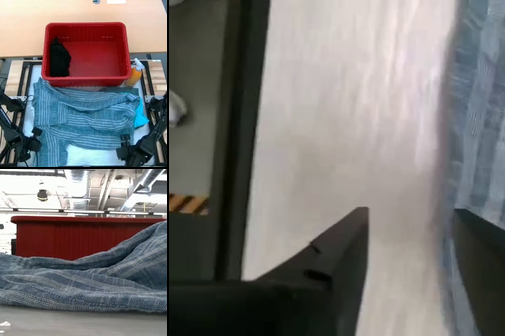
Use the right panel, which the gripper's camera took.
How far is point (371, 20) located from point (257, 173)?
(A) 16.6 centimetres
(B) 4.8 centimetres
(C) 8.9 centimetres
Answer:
(C) 8.9 centimetres
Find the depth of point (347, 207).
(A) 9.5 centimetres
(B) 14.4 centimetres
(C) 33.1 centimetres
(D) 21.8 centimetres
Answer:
(B) 14.4 centimetres
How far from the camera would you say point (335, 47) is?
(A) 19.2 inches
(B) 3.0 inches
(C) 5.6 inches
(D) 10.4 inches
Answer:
(C) 5.6 inches
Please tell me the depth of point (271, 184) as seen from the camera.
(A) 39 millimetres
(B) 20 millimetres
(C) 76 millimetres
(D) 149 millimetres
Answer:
(D) 149 millimetres
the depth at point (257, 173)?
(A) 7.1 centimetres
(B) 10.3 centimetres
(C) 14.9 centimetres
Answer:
(C) 14.9 centimetres
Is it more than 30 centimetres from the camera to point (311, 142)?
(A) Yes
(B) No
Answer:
(B) No
